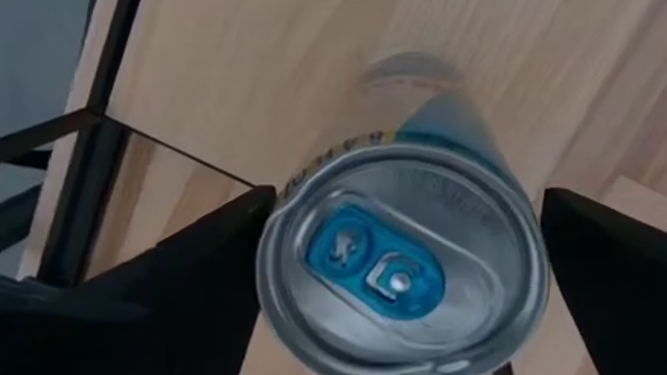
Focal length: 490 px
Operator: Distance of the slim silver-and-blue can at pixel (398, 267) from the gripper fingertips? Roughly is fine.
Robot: 2 centimetres
